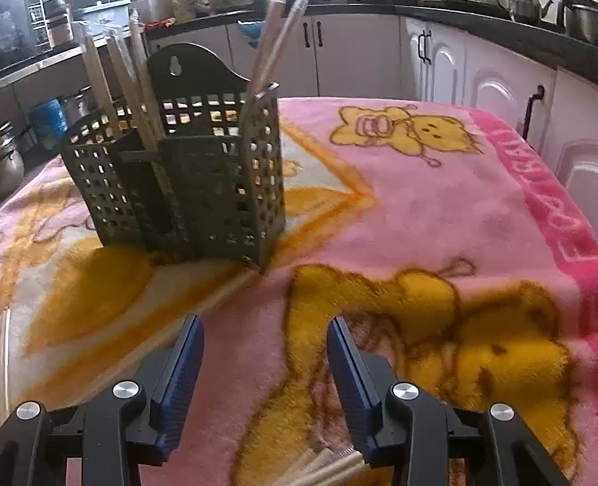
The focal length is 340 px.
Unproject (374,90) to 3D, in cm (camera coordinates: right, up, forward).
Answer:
(38.7, 74.3, 152.4)

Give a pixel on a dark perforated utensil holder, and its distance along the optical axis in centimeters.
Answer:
(186, 183), 22.2 centimeters

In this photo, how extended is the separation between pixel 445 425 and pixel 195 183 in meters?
0.205

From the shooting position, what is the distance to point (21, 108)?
1022 millimetres

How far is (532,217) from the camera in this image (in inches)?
11.01

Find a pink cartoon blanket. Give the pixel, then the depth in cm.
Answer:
[460,222], 28.2 cm

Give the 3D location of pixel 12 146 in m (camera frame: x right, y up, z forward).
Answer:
(-0.865, 0.300, 0.726)

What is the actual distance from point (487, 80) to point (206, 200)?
2.209 feet

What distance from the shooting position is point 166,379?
80 millimetres

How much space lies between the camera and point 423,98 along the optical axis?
1162mm

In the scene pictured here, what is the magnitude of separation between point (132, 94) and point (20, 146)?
129.6cm

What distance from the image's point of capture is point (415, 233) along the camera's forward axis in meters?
0.274

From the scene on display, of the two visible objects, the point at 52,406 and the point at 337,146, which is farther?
the point at 337,146

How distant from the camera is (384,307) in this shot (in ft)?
0.699

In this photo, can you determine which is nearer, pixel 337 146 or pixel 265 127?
pixel 265 127

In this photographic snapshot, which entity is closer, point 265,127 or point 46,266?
point 265,127

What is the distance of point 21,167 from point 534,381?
4.046 feet

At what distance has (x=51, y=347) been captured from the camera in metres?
0.200

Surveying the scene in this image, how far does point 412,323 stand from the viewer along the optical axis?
205 millimetres
